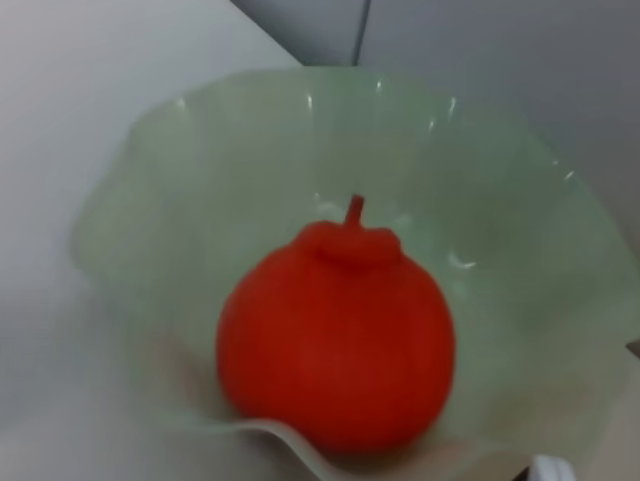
How far does the fruit plate at pixel (564, 262) lie from the point of view of this shot, in cm? No need to be exact. Write numbers in words.
thirty-nine centimetres
How far is the surface at (613, 349) to the fruit plate at pixel (564, 262), in cm? No need to be exact. Write numbers in words.
five centimetres
At what distance from the camera does the surface at (214, 14) appear, in cm? No need to be exact. Write numbers in words.
fifty-five centimetres
Tell me the distance from the viewpoint to the surface at (613, 349). (in cm) No need to be exact. Write numbers in words.
thirty-five centimetres
Tell me the distance from the viewpoint to the surface at (356, 421). (in cm) No need to be exact. Write numbers in words.
thirty-one centimetres
What's the range from the camera to the surface at (323, 269), in cm? No need to be exact. Write numbers in words.
thirty-three centimetres
how about the surface at (72, 427), is it farther than 60 centimetres from the camera
no
Checking: how far is the surface at (425, 280) from my camera right now, in cm? No need to be exact. Write numbers in words.
thirty-four centimetres
